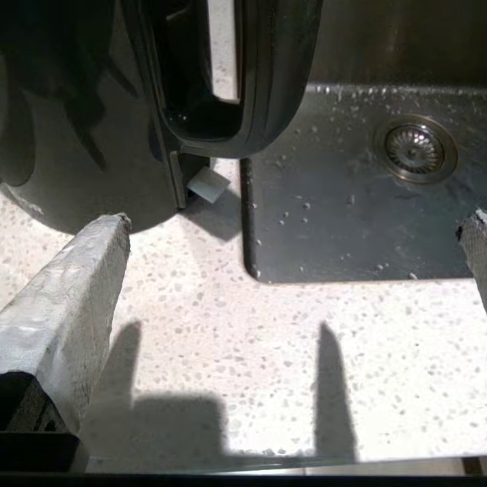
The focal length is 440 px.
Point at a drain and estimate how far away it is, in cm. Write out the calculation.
Position in the image: (414, 144)
Edge pixels: (396, 118), (439, 180)
Size in pixels = √((439 - 396)² + (180 - 118)²) = 75 px
Real size ≈ 10.6 cm
Distance from the camera = focal length · real size / size in pixels = 440 · 10.6 / 75 = 62.2 cm
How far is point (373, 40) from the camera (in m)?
0.554
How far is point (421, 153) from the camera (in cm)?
59.2
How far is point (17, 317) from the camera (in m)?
0.087
